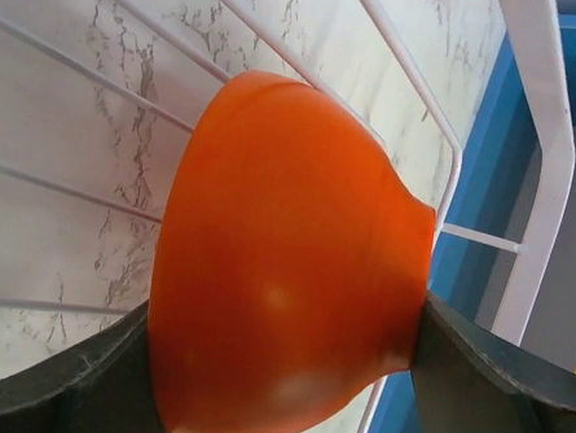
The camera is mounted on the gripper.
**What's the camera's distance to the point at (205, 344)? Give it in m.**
I'd estimate 0.103m.

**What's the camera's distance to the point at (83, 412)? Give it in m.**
I'd estimate 0.076m.

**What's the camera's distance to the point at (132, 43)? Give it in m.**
I'd estimate 0.159m.

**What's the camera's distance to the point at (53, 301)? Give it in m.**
I'd estimate 0.160m.

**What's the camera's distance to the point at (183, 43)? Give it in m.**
I'd estimate 0.155m.

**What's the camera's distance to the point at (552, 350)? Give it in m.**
I'd estimate 0.522m.

